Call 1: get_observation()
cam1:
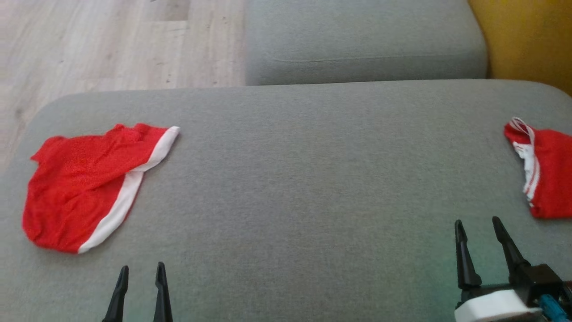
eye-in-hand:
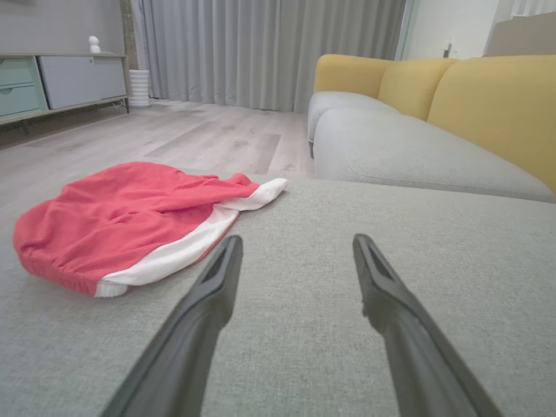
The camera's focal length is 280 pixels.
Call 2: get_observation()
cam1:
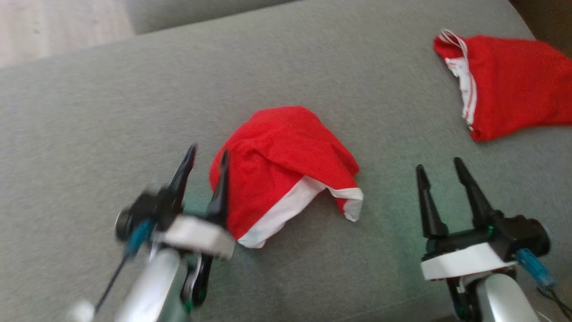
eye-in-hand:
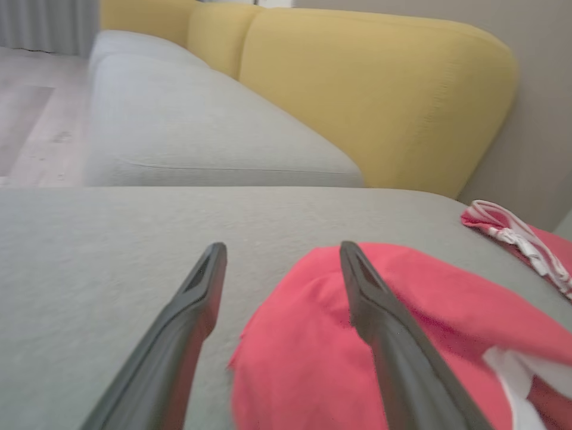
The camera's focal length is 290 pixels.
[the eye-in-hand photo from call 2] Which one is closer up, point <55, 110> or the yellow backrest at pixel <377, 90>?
The yellow backrest at pixel <377, 90>.

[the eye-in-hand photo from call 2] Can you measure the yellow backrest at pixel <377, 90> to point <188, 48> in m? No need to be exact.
2.0 m.

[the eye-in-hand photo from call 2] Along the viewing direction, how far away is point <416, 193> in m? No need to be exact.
0.5 m.

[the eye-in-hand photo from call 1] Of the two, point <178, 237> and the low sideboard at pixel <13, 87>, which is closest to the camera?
Point <178, 237>.

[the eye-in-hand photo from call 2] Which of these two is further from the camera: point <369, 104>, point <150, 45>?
Point <150, 45>.

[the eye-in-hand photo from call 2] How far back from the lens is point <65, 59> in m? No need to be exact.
2.5 m.

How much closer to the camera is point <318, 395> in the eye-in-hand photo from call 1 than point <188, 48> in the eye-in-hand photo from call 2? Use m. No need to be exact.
2.1 m.

